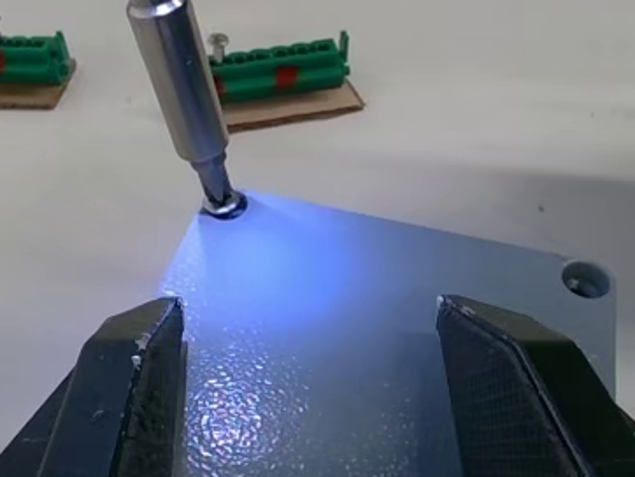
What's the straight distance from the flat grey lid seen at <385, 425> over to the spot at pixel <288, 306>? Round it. Approximately 2 cm.
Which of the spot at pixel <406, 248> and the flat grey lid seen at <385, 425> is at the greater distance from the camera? The spot at pixel <406, 248>.
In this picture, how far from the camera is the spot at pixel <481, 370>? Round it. Approximately 9 cm.
